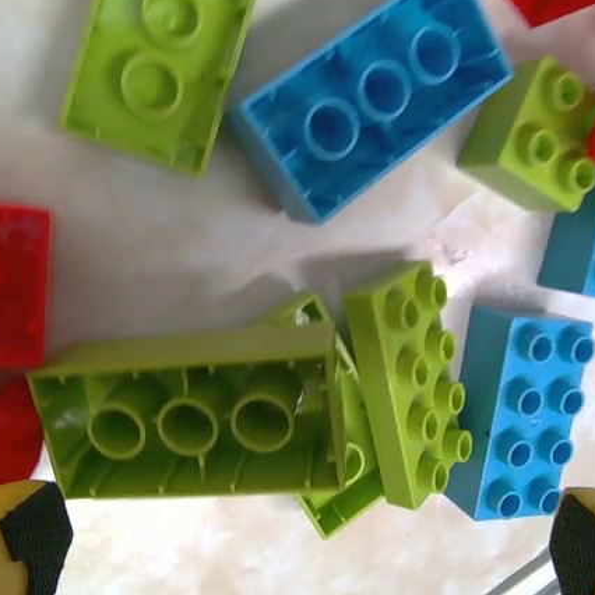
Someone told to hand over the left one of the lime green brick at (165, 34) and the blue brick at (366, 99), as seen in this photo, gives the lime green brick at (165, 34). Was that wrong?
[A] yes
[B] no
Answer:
[B]
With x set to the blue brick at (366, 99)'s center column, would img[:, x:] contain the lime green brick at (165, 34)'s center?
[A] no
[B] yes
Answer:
[A]
